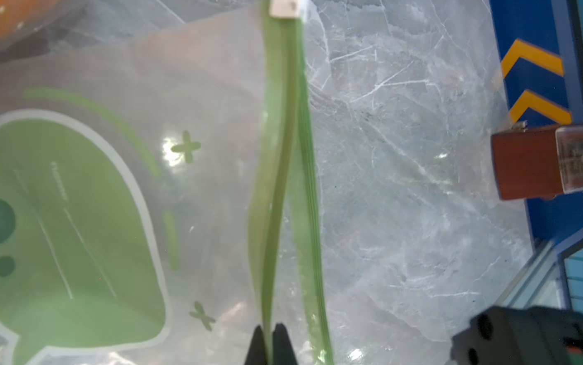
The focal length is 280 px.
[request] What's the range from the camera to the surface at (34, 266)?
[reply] 128 millimeters.
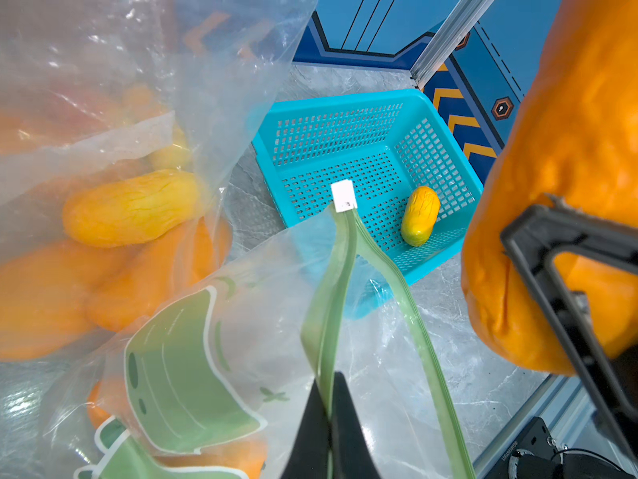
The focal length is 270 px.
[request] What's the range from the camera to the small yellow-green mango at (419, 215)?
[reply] 441 millimeters.
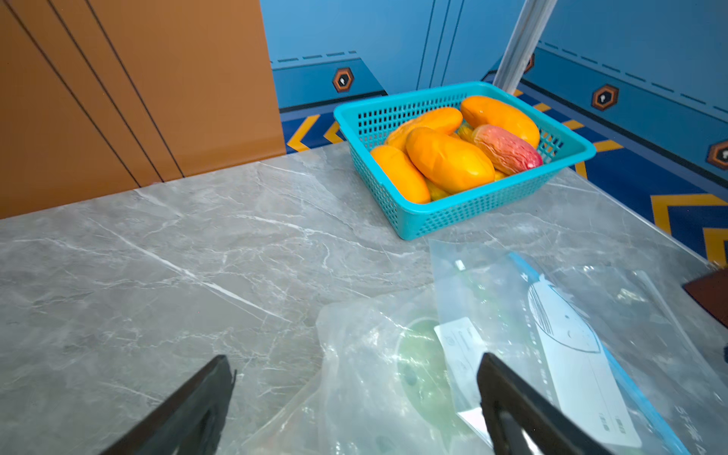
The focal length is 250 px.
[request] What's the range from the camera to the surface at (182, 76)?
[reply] 392 millimeters.
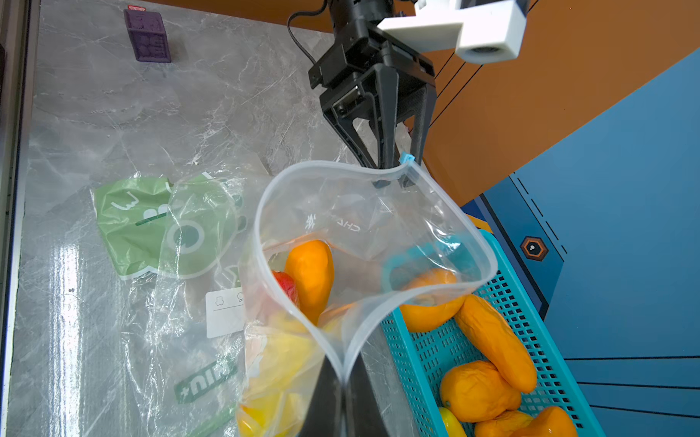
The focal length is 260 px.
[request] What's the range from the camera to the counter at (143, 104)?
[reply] 426 millimeters.
